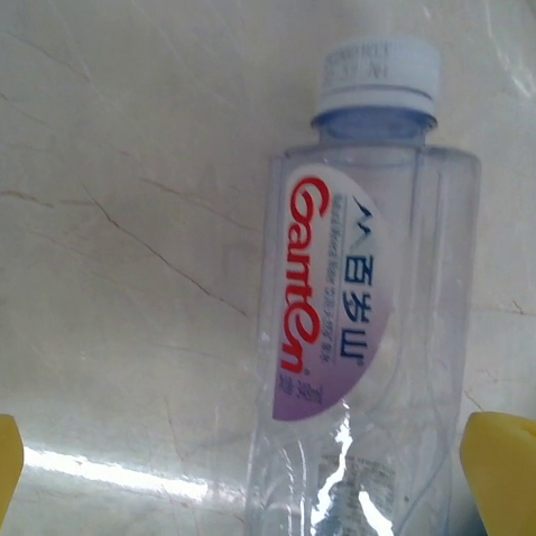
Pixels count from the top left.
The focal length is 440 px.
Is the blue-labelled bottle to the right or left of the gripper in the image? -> right
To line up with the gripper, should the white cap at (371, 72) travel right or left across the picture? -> left
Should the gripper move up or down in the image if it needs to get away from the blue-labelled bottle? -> down
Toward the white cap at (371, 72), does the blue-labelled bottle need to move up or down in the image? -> up
